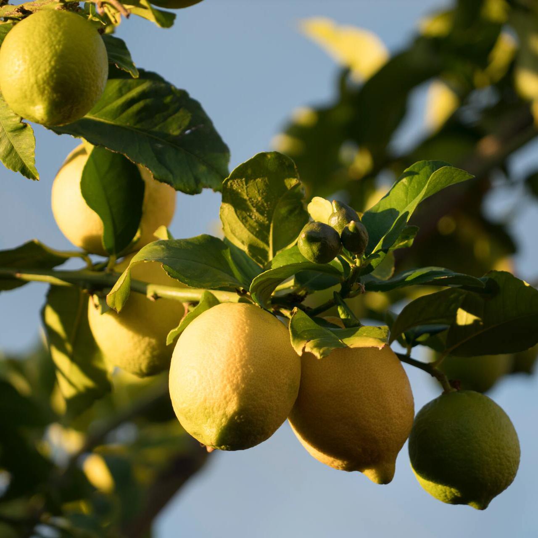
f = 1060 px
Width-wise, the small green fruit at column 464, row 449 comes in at 6 cm.
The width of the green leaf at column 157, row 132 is 5 cm.
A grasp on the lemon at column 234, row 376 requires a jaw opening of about 7 cm.
